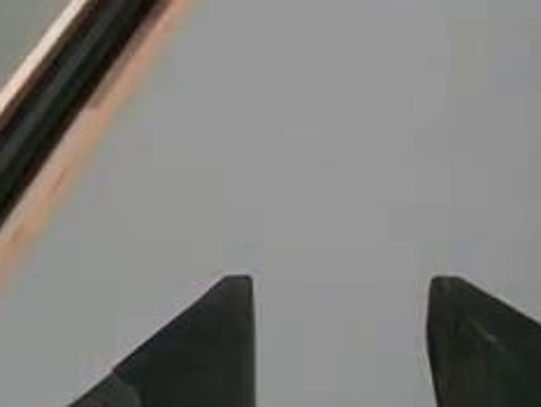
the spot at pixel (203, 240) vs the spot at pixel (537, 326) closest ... The spot at pixel (537, 326).
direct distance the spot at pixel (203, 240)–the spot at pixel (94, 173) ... 6.3 centimetres.
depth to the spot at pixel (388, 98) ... 33.8 centimetres.
